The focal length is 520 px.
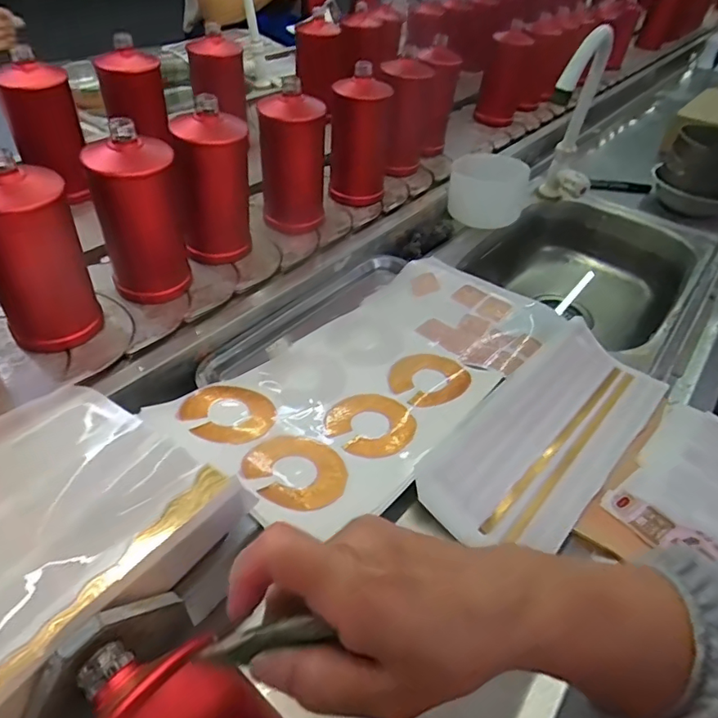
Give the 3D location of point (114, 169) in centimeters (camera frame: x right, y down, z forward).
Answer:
(-24.6, -19.0, 52.6)

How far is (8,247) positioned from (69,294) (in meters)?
0.066

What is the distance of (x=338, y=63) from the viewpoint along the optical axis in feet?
3.561

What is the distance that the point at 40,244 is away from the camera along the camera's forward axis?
1.587 feet

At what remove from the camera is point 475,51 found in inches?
45.83

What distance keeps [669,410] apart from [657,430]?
0.038m

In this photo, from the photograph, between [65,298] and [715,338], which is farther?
[715,338]

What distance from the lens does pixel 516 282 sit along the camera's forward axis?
108.8 cm

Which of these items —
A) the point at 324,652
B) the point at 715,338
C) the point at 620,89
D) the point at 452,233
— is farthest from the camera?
the point at 620,89

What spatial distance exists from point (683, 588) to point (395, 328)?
41.8cm

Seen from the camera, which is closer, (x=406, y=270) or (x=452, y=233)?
(x=406, y=270)

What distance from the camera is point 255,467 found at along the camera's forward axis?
44.3 cm

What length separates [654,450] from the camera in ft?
1.667

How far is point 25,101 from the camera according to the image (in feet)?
2.204

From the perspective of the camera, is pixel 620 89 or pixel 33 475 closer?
pixel 33 475

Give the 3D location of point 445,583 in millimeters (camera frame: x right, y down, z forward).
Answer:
(36, 95, 221)

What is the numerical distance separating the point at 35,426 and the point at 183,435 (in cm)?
11.8

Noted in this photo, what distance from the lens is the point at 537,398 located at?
573 mm

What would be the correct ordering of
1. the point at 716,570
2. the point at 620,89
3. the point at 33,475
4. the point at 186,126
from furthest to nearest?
the point at 620,89, the point at 186,126, the point at 33,475, the point at 716,570

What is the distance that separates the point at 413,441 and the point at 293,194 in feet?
1.317

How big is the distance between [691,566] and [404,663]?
0.582ft

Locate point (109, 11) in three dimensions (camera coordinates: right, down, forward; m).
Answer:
(-0.736, -1.025, 1.546)

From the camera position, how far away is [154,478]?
1.332 ft
